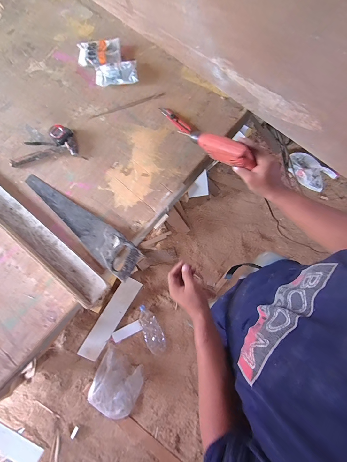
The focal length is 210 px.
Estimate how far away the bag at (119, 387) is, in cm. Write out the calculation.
Endpoints: (126, 356), (100, 412)
Physical size ≈ 38.8 cm
Apparent size = √((126 - 100)² + (412 - 356)²) = 62 px
Distance = focal length · physical size / apparent size = 210 · 38.8 / 62 = 131.4 cm
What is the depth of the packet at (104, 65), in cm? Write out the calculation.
Endpoints: (77, 62), (136, 62)
Physical size ≈ 23.7 cm
Apparent size = 136 - 77 = 59 px
Distance = focal length · physical size / apparent size = 210 · 23.7 / 59 = 84.4 cm
